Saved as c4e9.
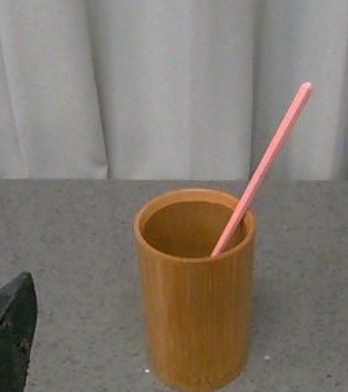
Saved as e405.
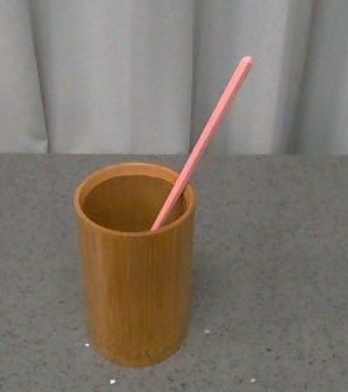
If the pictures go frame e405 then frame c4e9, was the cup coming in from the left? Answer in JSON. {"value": "yes"}
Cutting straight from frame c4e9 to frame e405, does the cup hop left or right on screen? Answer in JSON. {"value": "left"}
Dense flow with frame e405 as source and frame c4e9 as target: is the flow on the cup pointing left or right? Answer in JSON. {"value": "right"}
